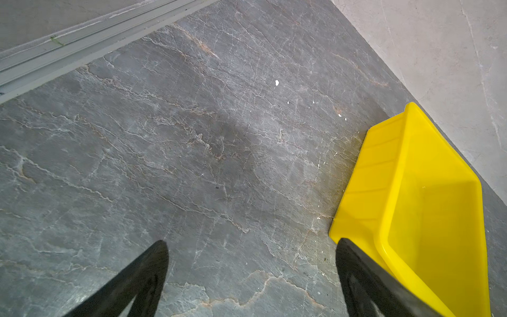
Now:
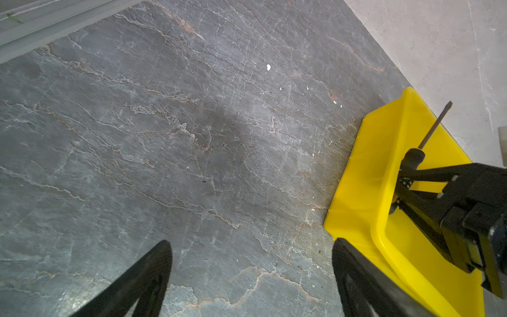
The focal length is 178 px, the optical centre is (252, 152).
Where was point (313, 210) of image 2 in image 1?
[318, 218]
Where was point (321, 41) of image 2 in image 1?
[327, 58]
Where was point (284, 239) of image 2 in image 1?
[291, 245]
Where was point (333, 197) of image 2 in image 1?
[338, 207]
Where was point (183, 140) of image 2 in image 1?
[199, 149]
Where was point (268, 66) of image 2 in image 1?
[277, 82]
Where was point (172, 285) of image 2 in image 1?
[186, 284]
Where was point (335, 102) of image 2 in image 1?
[340, 115]
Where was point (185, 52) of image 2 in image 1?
[202, 69]
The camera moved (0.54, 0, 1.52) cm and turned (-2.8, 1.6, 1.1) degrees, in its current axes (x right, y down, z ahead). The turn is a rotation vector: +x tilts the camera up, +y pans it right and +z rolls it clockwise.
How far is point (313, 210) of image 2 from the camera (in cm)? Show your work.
Same point in image 1: (318, 218)
Lens distortion: small
Corrected for the turn = (318, 218) rotated by (2.8, -1.6, -1.1) degrees = (313, 206)
Parallax in y = 206 - 210 = -4 px, too small to triangulate
Depth ≈ 22.7 cm
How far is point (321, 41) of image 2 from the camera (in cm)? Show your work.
Same point in image 1: (327, 58)
Lens distortion: small, but non-square pixels can throw off triangulation
Depth ≈ 33.5 cm
